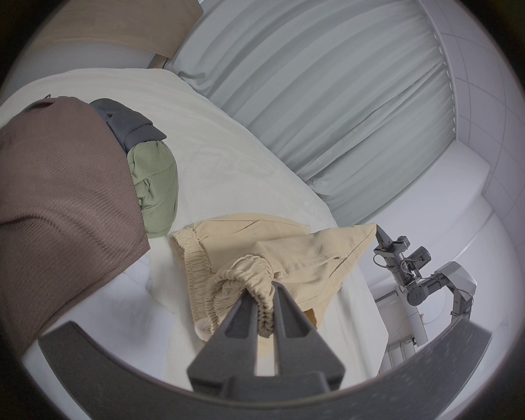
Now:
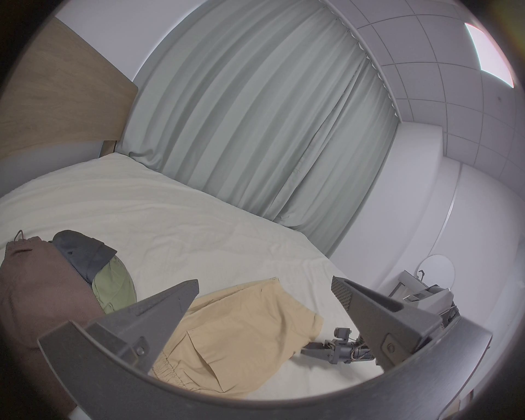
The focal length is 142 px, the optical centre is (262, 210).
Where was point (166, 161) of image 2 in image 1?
[215, 90]
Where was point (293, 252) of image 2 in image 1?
[320, 216]
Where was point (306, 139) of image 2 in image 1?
[365, 112]
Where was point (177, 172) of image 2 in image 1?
[225, 102]
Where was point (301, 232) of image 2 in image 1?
[326, 203]
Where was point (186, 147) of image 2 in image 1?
[241, 80]
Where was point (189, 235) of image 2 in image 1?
[237, 157]
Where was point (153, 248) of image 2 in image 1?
[202, 152]
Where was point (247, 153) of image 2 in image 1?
[303, 104]
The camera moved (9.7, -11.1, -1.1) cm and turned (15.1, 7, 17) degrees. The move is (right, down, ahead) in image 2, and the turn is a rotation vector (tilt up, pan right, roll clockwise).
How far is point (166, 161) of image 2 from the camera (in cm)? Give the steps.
Same point in image 1: (215, 90)
Lens distortion: too large to triangulate
Estimated depth ≈ 88.8 cm
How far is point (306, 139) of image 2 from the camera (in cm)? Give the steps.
Same point in image 1: (365, 112)
Lens distortion: too large to triangulate
Estimated depth ≈ 122.8 cm
